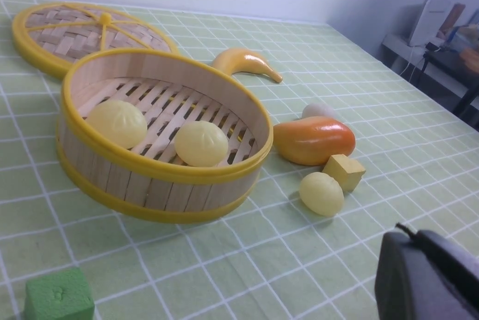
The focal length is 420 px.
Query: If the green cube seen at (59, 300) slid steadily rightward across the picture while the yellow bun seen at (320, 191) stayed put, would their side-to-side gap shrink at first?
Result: Yes.
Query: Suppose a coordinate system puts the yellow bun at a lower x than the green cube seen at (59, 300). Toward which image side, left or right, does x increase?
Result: Left.
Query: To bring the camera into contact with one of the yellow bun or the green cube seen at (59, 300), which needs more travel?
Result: The yellow bun.
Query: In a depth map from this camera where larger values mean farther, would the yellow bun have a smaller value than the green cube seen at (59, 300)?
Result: No.
